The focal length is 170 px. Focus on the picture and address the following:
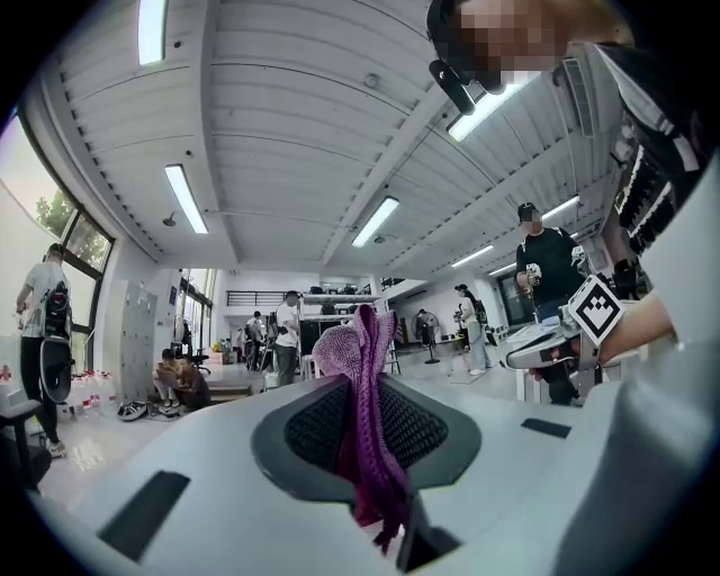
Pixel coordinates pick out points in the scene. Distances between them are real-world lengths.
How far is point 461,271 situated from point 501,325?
274.9 centimetres

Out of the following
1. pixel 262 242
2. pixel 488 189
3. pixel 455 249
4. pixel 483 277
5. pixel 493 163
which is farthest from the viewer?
pixel 483 277

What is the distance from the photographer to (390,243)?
3791mm

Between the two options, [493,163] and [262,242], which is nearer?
[493,163]

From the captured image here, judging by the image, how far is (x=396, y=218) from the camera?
9.645 feet

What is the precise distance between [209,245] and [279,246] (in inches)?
55.24

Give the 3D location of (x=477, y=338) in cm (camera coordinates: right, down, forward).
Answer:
(217.6, 92.9, 275.2)

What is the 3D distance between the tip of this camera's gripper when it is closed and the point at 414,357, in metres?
5.263

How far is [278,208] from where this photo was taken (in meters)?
2.290

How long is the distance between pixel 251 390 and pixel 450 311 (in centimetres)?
570.0

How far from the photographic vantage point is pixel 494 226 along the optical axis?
10.874 feet

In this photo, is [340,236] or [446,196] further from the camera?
[340,236]

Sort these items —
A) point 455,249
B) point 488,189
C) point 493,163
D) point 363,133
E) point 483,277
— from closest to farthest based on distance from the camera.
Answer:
point 363,133 → point 493,163 → point 488,189 → point 455,249 → point 483,277

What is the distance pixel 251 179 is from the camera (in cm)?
169.6

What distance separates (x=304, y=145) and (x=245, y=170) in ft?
2.549

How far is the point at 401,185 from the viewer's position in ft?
7.154

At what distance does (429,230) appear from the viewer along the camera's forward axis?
337.7 centimetres

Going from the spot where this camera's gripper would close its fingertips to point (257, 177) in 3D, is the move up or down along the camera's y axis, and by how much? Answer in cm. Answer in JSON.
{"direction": "up", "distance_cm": 143.6}

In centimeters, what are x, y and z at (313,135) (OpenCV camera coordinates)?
(-49.2, -158.0, 136.9)

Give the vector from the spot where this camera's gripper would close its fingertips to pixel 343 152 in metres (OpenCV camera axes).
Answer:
(-0.205, -1.603, 1.515)

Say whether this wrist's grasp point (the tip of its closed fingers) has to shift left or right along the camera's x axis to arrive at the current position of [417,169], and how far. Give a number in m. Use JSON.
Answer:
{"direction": "right", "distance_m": 0.744}

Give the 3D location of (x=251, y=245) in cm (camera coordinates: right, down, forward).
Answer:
(-221.7, -86.5, 304.5)

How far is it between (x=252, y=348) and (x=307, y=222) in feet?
11.317

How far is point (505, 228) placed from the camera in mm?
3386

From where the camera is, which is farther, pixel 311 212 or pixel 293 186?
pixel 311 212

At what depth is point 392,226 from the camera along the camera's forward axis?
315.4 cm

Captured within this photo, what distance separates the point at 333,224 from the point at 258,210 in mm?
1243
